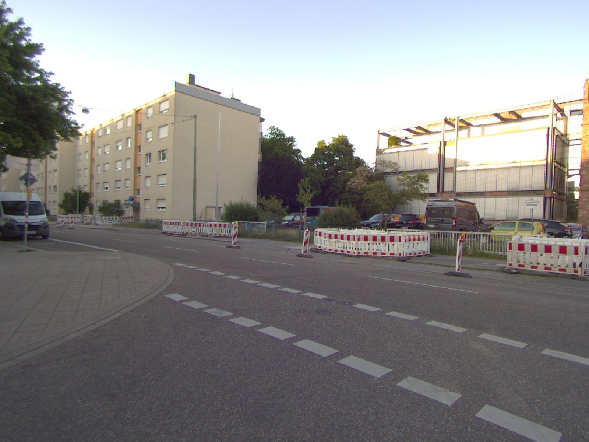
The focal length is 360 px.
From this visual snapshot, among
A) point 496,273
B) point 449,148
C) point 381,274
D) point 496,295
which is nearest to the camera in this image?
point 496,295

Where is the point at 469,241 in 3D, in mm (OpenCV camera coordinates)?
(8559, 981, 17636)

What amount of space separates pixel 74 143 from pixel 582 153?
7886cm

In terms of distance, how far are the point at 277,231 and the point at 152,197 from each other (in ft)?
78.4

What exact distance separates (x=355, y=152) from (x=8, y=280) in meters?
55.6

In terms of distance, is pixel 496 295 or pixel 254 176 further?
pixel 254 176

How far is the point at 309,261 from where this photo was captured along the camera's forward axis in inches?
486

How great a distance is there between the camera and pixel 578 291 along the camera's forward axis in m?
8.47

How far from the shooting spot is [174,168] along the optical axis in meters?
41.3

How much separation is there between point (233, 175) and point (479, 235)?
32.9 meters

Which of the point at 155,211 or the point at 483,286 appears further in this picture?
the point at 155,211

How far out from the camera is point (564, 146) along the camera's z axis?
1920 inches

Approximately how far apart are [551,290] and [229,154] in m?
42.0

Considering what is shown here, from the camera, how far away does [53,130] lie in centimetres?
1761

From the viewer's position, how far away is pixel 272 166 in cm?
4888

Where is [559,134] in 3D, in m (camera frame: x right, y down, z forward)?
(35.98, -11.20, 48.96)

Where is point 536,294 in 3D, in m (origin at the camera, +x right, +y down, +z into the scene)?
(5.13, 1.49, 7.63)

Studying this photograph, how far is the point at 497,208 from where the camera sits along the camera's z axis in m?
50.0

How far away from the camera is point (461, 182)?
175ft

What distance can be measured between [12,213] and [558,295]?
74.5ft

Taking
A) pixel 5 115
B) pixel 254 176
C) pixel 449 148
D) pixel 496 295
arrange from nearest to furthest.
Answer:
pixel 496 295
pixel 5 115
pixel 254 176
pixel 449 148

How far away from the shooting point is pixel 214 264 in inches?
390

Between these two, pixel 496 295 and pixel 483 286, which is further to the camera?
pixel 483 286
